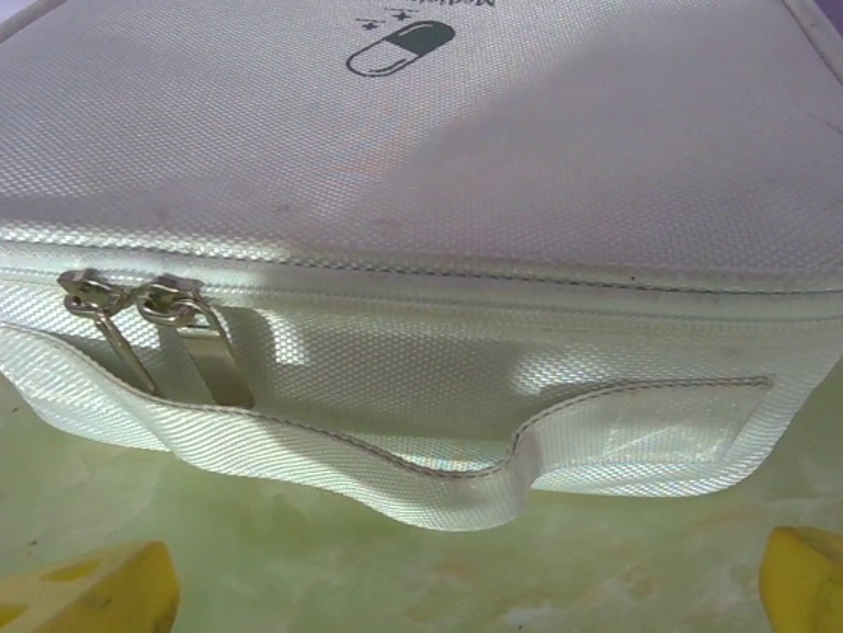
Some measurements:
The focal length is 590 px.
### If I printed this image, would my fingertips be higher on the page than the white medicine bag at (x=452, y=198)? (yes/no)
No.

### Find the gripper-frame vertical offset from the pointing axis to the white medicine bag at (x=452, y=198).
Up 1.9 inches.

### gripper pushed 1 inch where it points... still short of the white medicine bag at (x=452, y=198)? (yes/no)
Yes.

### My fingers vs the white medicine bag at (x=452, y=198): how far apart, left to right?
Left 0.1 inches.

